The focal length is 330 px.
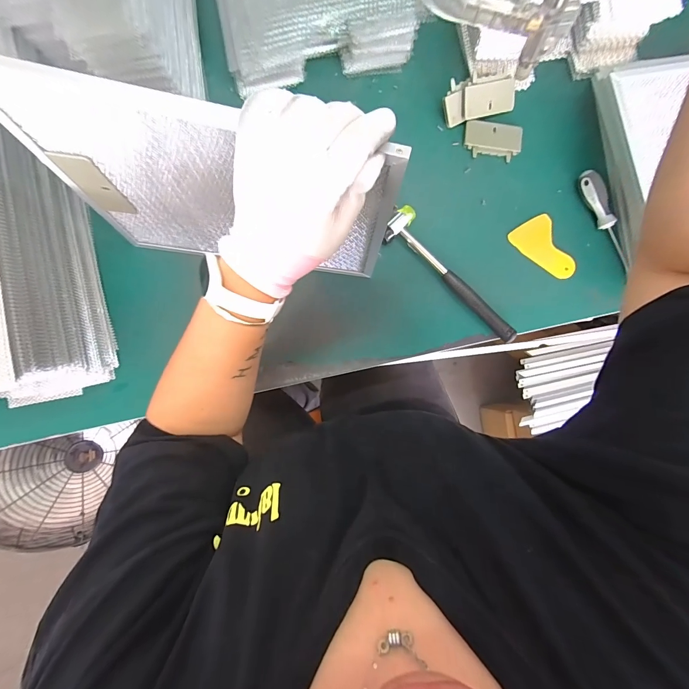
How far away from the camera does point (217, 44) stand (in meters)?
0.50

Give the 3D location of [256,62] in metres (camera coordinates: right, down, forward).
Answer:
(-0.122, -0.390, 0.459)

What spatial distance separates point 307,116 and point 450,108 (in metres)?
0.39

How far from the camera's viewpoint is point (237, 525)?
0.25m

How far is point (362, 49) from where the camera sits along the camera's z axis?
47.0cm

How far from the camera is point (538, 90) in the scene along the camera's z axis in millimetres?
515

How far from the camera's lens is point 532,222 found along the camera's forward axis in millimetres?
493

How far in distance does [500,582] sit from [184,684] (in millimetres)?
175

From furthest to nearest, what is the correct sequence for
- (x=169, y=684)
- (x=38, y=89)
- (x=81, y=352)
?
(x=81, y=352)
(x=38, y=89)
(x=169, y=684)

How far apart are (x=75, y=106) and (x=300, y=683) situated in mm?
454

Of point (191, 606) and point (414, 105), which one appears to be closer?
point (191, 606)

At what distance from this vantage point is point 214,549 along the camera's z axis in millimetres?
232

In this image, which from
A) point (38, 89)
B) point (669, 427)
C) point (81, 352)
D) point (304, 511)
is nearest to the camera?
point (669, 427)

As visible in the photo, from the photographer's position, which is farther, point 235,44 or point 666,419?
point 235,44

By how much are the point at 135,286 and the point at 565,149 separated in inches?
26.57

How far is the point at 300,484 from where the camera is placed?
0.27 m

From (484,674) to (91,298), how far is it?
547 millimetres

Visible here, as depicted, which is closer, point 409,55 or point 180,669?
point 180,669

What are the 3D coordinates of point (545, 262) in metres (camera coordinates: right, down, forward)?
(0.301, -0.123, 0.498)

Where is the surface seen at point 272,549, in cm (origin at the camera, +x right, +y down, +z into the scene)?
(-5.0, 14.0, 22.8)

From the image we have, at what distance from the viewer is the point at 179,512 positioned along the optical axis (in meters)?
0.25

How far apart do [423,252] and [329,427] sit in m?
0.29

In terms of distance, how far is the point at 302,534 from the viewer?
0.23m
